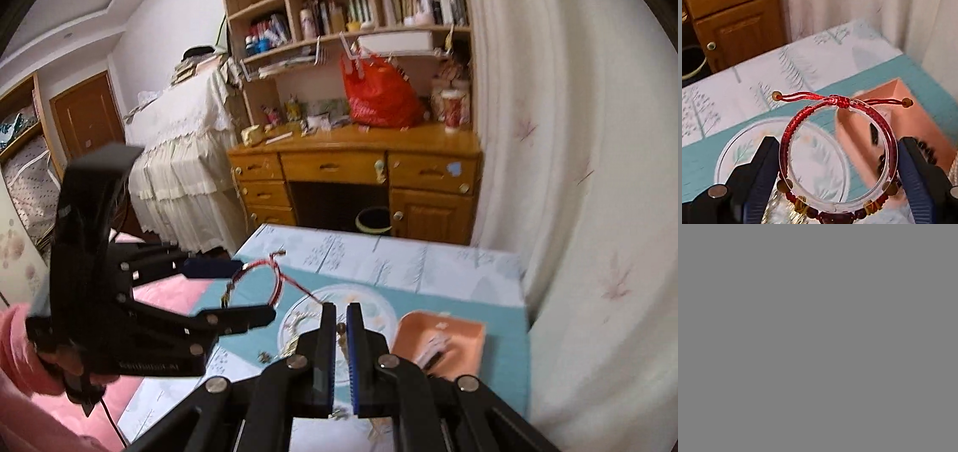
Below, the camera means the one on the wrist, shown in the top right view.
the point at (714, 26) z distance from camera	85.8 centimetres.
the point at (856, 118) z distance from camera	42.2 centimetres.
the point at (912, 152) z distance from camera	10.4 centimetres.
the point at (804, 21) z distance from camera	83.2 centimetres.
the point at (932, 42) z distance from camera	41.8 centimetres.
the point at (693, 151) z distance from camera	39.4 centimetres.
